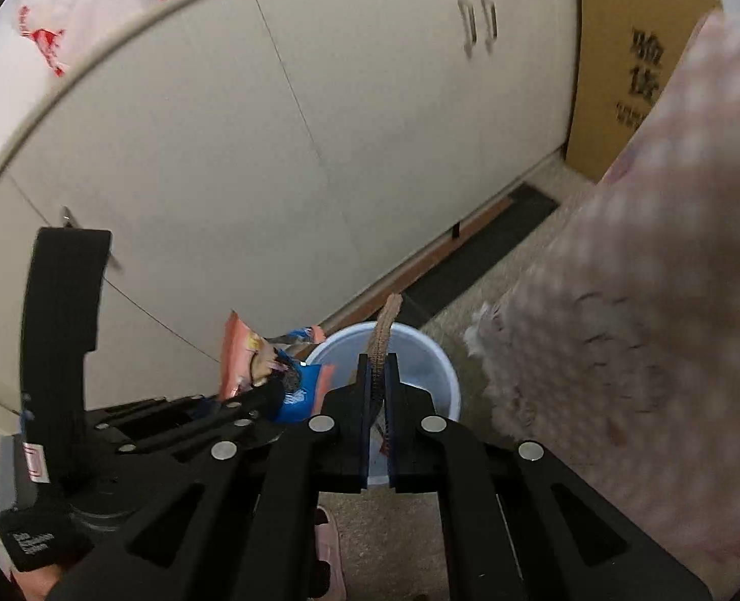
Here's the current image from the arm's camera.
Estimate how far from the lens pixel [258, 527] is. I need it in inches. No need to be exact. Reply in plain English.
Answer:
Measured from the camera, pixel [258, 527] is 2 inches away.
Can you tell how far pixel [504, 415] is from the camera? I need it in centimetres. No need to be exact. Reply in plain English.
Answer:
The distance between the lens and pixel [504, 415] is 39 centimetres.
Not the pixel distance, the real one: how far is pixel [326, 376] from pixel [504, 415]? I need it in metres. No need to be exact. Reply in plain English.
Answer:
The Euclidean distance from pixel [326, 376] to pixel [504, 415] measures 0.30 metres.
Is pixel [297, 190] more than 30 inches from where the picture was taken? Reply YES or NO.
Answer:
NO.
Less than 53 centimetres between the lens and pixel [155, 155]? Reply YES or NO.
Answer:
YES.
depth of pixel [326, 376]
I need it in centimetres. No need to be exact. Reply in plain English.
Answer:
From where the picture was taken, pixel [326, 376] is about 21 centimetres away.
